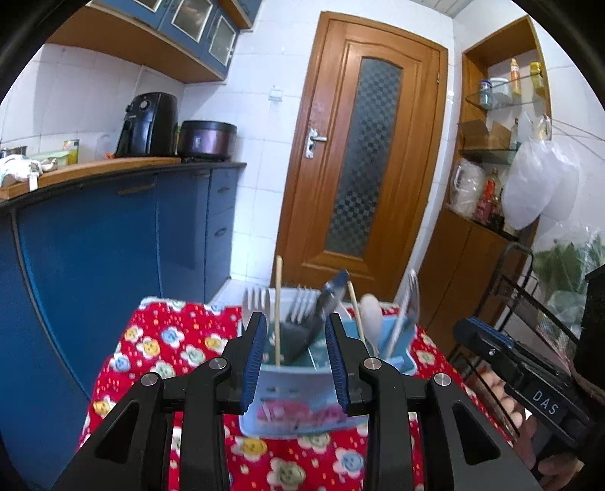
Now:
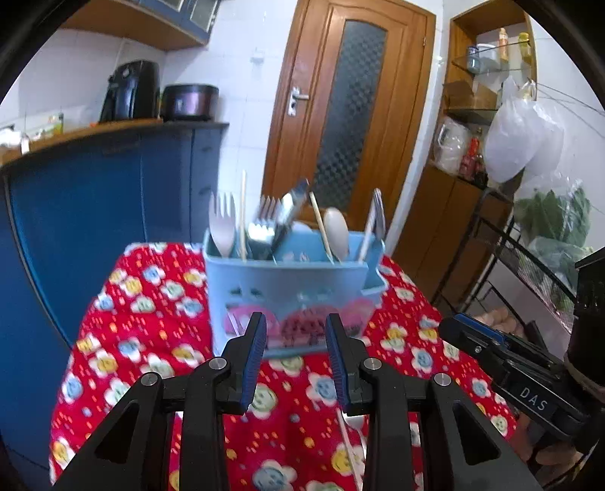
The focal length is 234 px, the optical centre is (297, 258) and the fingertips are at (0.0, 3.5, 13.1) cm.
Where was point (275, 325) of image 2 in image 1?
[308, 413]
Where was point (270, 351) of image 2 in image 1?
[299, 430]
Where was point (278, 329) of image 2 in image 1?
[311, 415]
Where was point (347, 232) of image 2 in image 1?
[381, 317]
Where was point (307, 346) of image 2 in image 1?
[335, 424]
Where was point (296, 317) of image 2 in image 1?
[329, 406]
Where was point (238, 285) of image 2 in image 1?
[274, 386]
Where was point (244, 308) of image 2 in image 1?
[278, 402]
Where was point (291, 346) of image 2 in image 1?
[319, 426]
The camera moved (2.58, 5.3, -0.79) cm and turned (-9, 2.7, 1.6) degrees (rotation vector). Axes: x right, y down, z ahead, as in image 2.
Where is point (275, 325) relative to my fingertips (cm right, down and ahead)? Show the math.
In image 1: (308, 413)
Lens distortion: too large to triangulate
Estimated depth ~ 21.8 cm
Right of the camera ~ -2.1 cm
Down from the camera ~ 6.4 cm
From the fingertips = (right, down, depth) - fingertips = (-2.1, 6.4, 21.8) - (0.0, 3.5, 13.1) = (-2.1, 2.9, 8.7) cm
Between the fingers? no
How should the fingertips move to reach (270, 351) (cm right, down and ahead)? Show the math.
In image 1: (299, 430)
Lens distortion: too large to triangulate
Estimated depth ~ 24.2 cm
Right of the camera ~ -3.0 cm
Down from the camera ~ 10.2 cm
From the fingertips = (right, down, depth) - fingertips = (-3.0, 10.2, 24.2) - (0.0, 3.5, 13.1) = (-3.0, 6.7, 11.1) cm
Between the fingers? no
